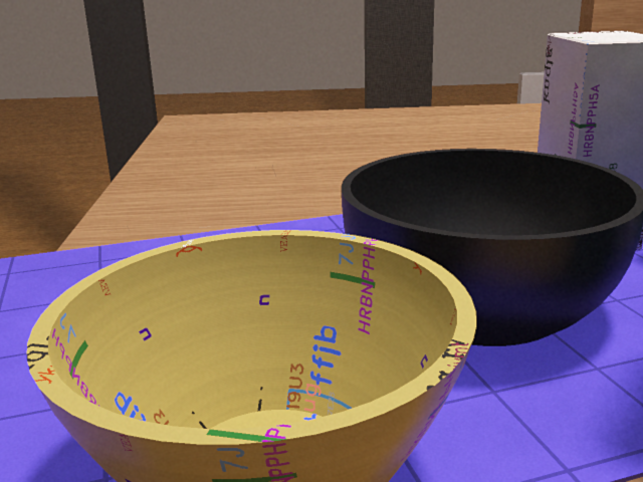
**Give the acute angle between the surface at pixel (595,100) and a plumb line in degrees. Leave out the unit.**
0

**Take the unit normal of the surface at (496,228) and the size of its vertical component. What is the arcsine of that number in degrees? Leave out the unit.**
32

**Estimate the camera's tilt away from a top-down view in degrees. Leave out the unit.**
68

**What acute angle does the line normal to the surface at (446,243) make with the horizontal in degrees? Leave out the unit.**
1

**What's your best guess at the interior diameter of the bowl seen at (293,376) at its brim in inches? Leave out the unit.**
4.2

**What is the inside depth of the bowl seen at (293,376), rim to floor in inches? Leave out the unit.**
2.1

